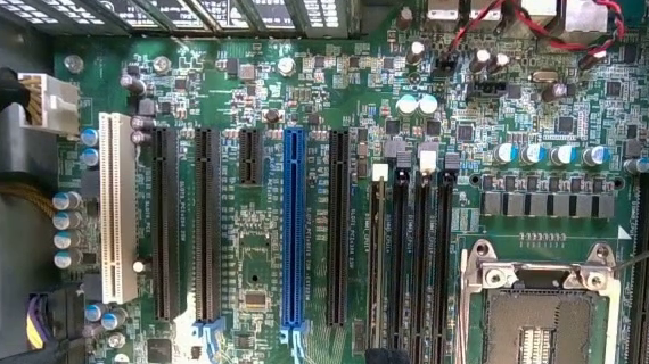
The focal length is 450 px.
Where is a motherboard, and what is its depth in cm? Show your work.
Position in the image: (296, 206)
Opposite edges: (58, 245), (638, 208)
Apparent size = sqrt((638 - 58)^2 + (245 - 208)^2) = 581 px
Actual size ≈ 26.8 cm
Distance = focal length * actual size / apparent size = 450 * 26.8 / 581 = 20.8 cm
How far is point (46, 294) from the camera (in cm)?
19.0
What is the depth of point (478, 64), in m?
0.193
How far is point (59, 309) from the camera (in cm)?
19.6
